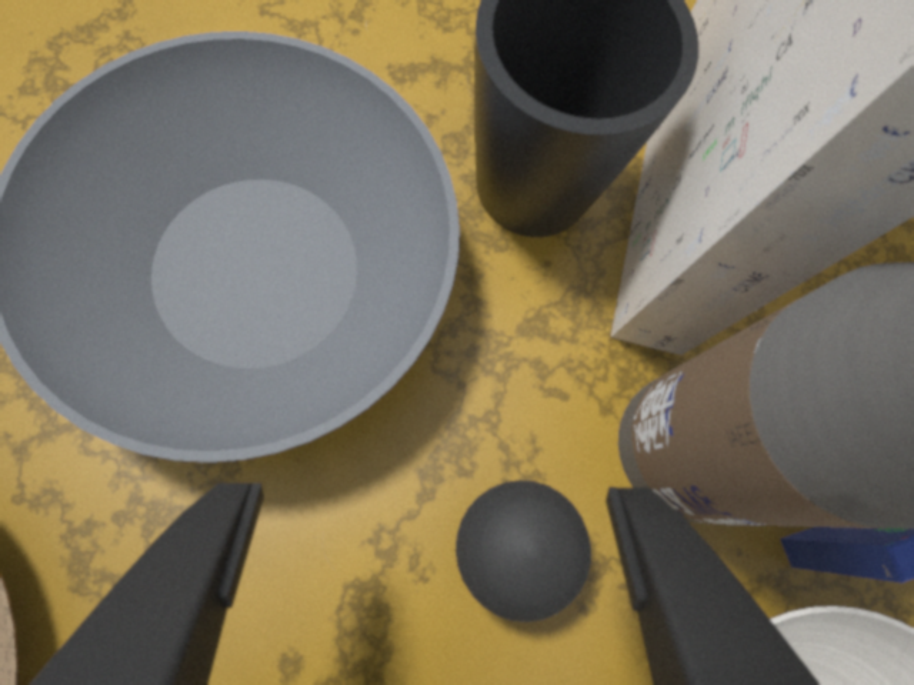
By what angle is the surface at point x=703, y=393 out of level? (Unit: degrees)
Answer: 90 degrees
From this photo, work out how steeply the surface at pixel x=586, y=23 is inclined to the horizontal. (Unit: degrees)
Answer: 85 degrees
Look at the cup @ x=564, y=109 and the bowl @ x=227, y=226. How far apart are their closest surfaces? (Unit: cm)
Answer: 1.3 cm
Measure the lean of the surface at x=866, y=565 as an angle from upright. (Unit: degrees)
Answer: 0 degrees
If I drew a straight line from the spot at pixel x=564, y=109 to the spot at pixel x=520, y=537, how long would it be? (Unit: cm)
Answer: 14.8 cm
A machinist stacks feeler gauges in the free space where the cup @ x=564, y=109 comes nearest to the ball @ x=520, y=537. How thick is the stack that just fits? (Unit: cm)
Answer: 8.6 cm
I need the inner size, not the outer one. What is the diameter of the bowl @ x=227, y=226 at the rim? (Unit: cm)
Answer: 12.9 cm
